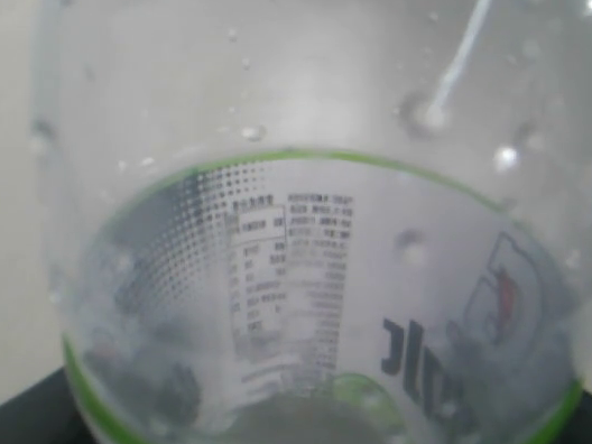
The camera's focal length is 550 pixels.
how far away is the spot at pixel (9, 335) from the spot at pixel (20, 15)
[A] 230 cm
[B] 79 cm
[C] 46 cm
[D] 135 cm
C
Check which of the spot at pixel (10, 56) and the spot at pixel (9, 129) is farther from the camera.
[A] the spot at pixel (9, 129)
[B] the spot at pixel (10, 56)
B
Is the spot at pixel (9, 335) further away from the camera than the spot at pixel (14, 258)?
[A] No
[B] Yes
A
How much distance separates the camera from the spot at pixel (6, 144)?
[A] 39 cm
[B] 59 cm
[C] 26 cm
A
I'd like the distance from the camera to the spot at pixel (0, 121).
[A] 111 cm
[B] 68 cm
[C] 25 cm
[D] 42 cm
D
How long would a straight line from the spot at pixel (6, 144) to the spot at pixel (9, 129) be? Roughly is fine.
2 cm
